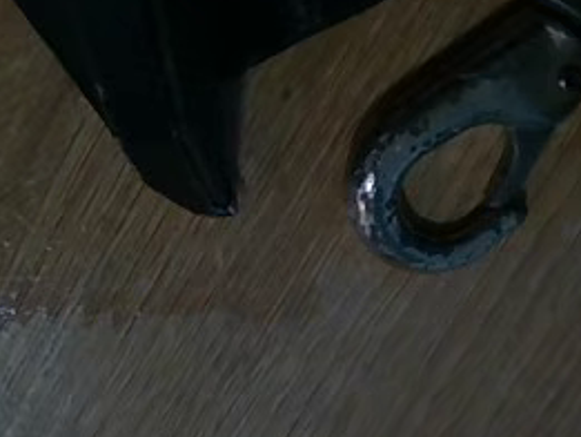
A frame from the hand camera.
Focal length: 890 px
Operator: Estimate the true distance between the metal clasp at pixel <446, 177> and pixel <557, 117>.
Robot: 1.7 centimetres
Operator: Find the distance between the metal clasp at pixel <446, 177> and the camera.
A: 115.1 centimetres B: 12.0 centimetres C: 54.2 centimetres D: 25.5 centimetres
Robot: B: 12.0 centimetres
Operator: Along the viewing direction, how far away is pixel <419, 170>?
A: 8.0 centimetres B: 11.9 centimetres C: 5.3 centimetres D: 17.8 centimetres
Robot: B: 11.9 centimetres
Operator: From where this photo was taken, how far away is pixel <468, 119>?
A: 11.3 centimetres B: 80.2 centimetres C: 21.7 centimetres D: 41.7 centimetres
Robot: A: 11.3 centimetres
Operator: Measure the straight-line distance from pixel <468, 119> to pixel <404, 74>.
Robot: 1.1 centimetres
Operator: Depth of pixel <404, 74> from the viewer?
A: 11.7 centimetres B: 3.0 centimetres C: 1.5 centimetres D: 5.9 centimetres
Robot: A: 11.7 centimetres
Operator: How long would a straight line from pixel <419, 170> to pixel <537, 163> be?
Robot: 1.8 centimetres
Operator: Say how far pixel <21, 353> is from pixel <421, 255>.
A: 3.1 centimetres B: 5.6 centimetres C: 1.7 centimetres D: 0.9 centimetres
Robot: B: 5.6 centimetres
